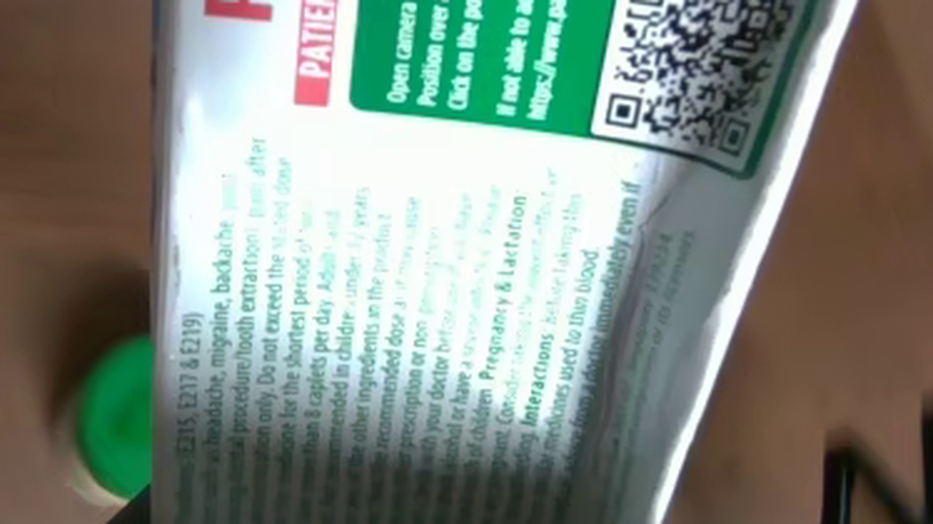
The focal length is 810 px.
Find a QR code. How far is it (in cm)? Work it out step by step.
Location: (707, 21)
Endpoints: (609, 39), (780, 77)
Apparent size = sqrt((780 - 609)^2 + (77 - 39)^2) = 175 px
Real size: about 1.3 cm
Depth = focal length * real size / apparent size = 810 * 1.3 / 175 = 6.0 cm
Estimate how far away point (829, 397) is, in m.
0.665
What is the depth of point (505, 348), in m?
0.066
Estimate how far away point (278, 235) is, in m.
0.064
